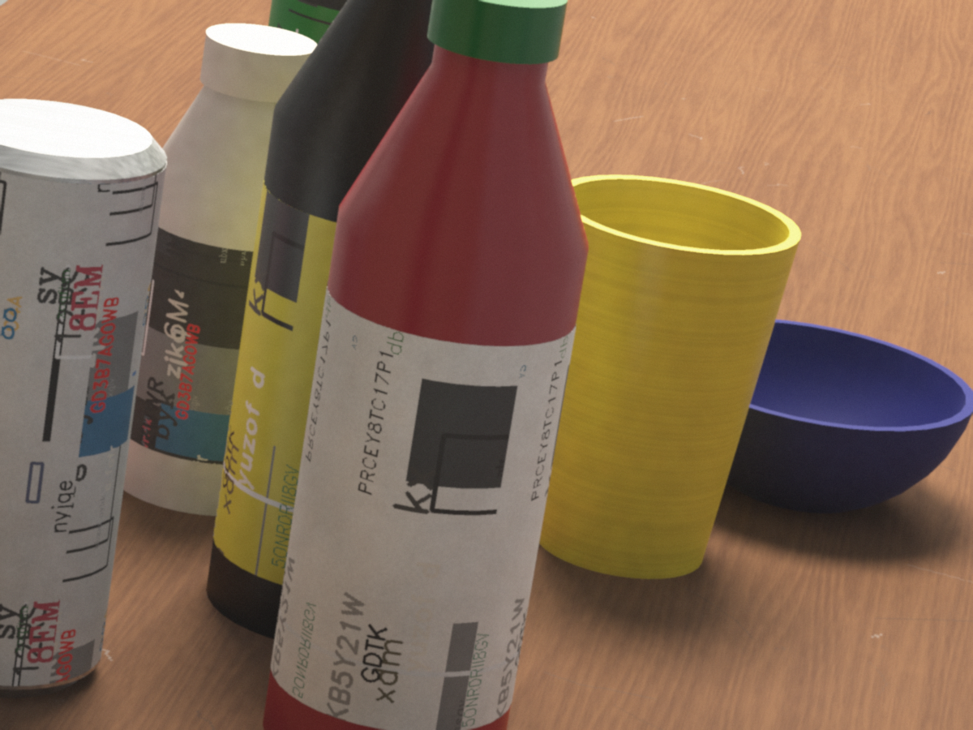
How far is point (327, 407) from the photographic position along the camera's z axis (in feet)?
2.836

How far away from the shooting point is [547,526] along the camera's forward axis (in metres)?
1.039

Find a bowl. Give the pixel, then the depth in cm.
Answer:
(847, 396), 115.0 cm

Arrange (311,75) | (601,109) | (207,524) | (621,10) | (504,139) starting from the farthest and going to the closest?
1. (621,10)
2. (601,109)
3. (207,524)
4. (311,75)
5. (504,139)

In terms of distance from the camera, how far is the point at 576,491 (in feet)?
3.368

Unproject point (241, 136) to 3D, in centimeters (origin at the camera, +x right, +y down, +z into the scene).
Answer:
(-6.5, -6.0, 100.0)

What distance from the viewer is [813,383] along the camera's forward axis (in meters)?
1.153

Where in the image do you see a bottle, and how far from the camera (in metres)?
(435,395), 0.849 metres

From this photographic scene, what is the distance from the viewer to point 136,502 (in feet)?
3.371

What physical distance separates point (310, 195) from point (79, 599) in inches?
4.47

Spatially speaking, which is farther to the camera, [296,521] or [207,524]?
[207,524]

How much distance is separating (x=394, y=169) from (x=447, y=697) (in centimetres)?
12.4

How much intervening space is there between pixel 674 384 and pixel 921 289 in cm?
35.0

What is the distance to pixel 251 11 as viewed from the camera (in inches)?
62.04

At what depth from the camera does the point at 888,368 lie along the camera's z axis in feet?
3.760

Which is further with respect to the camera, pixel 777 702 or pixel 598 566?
pixel 598 566

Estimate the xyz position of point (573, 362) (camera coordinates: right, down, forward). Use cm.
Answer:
(2.3, -0.1, 101.6)

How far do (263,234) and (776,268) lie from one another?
0.491 ft

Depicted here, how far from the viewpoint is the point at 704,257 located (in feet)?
3.255
